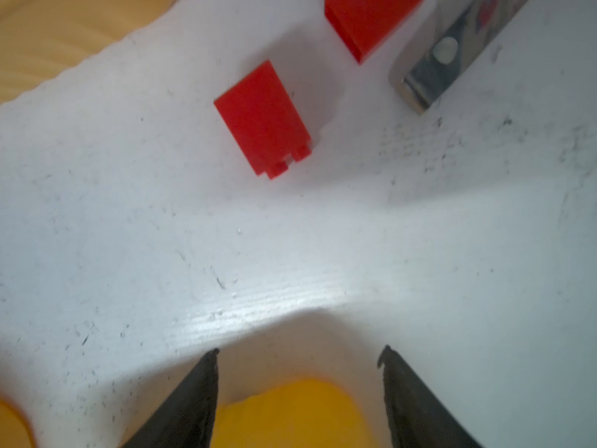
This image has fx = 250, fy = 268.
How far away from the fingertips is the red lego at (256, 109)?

Around 10.3 centimetres.

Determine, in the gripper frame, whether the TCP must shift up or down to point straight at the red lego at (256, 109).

Up.

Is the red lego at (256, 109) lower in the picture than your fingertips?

No.

